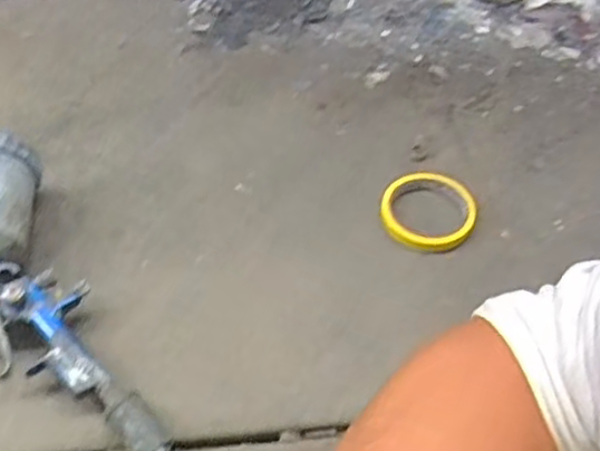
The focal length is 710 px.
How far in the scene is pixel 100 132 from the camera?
847 mm

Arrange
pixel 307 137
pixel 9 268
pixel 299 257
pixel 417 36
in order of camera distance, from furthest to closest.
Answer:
pixel 417 36
pixel 307 137
pixel 299 257
pixel 9 268

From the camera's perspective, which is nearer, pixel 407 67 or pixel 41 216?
pixel 41 216

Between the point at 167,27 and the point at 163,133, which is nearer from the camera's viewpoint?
the point at 163,133

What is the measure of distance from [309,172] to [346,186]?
0.044m

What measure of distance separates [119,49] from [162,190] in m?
0.273

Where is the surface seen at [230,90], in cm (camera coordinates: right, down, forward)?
(-8.8, -16.8, 88.1)

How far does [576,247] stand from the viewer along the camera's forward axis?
75.0 centimetres

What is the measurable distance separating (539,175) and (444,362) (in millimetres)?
535

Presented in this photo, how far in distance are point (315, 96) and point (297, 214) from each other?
0.595ft

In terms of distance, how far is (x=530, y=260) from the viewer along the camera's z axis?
2.428 ft

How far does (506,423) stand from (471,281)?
43.9 cm

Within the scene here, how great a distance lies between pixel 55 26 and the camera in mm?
953

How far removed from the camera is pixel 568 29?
0.939 metres

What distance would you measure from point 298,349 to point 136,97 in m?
0.399

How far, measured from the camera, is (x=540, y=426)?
303 millimetres

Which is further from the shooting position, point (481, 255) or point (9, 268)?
point (481, 255)

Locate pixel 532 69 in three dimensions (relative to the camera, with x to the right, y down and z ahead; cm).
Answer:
(27.7, -18.8, 89.6)

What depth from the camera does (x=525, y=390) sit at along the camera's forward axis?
1.010 feet

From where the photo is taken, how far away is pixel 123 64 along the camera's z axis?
93.1 cm

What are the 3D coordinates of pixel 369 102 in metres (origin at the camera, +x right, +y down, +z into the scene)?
(0.082, -0.148, 0.866)

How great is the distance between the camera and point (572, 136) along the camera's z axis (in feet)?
2.753

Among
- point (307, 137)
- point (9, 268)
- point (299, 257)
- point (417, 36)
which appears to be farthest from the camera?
point (417, 36)
